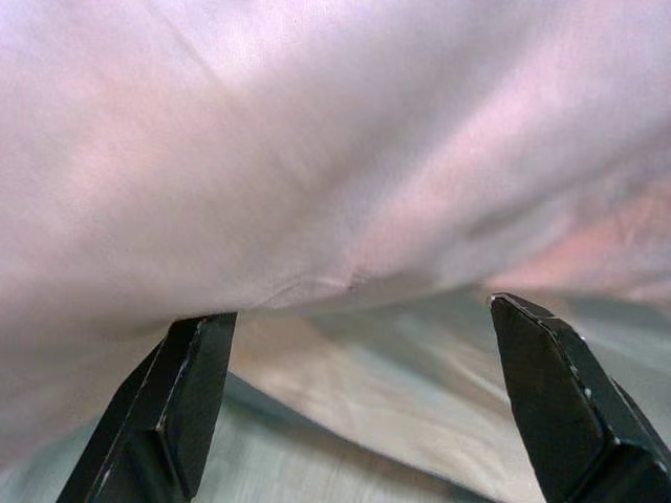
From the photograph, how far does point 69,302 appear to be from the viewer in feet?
0.24

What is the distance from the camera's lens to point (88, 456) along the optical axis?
0.06 m

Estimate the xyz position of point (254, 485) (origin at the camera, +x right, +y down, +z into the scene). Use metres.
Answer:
(-0.095, 0.273, 0.487)

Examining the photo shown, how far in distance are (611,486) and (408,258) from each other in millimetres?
55

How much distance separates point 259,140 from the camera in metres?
0.07

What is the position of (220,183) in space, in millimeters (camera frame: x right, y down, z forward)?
(-19, -10, 68)

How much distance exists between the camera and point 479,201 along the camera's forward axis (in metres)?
0.10

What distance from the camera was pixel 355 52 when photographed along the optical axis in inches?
2.57

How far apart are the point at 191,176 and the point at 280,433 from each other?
20.42 inches

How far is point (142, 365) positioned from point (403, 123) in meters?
0.06

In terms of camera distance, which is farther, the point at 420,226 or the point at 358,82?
the point at 420,226

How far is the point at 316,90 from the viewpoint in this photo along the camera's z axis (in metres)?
0.07

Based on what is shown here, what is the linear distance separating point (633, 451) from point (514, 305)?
1.57 inches

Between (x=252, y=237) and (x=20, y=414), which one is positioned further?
(x=20, y=414)

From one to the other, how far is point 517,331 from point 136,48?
0.303 feet

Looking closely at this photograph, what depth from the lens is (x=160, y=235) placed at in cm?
7.1

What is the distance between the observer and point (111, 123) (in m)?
0.06

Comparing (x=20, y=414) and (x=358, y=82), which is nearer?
(x=358, y=82)

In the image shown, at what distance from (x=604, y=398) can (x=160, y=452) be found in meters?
0.07

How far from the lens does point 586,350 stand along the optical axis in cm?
8.2

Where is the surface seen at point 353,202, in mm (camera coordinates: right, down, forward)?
(3, -9, 83)
